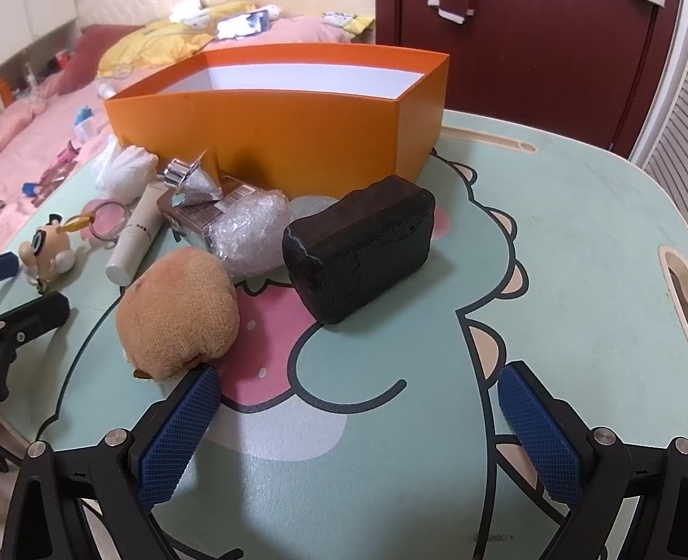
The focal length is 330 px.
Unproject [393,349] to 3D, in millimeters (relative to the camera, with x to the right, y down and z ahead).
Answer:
(19, 27, 126)

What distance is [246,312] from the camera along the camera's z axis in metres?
0.139

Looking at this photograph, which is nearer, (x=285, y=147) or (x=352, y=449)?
(x=352, y=449)

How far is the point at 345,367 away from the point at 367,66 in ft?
0.716

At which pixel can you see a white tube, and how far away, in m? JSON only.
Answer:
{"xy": [135, 241], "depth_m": 0.151}

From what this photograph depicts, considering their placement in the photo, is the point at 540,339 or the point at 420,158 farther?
the point at 420,158

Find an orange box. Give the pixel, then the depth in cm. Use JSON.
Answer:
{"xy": [272, 130], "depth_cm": 15.1}

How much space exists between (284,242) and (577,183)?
22.3cm

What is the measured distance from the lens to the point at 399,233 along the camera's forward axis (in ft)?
0.400

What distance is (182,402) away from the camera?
88 mm

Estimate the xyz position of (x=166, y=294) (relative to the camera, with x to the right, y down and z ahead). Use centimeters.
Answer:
(-6.2, 0.5, 10.5)

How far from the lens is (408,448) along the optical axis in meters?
0.101

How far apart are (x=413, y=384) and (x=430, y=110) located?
15.6 centimetres

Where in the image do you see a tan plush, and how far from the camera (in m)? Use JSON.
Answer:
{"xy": [178, 311], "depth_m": 0.102}

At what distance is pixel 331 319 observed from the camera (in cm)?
12.8

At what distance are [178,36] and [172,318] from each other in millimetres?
944

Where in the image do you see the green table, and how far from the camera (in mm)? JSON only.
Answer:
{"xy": [602, 254], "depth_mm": 154}

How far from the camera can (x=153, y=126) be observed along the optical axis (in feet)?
0.594

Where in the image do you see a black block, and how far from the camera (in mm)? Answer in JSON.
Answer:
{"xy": [362, 246], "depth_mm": 113}

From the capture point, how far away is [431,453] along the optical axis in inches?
3.90

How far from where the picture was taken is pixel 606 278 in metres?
0.143

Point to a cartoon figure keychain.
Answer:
[48,249]

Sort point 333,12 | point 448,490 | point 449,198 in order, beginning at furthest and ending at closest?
point 333,12
point 449,198
point 448,490
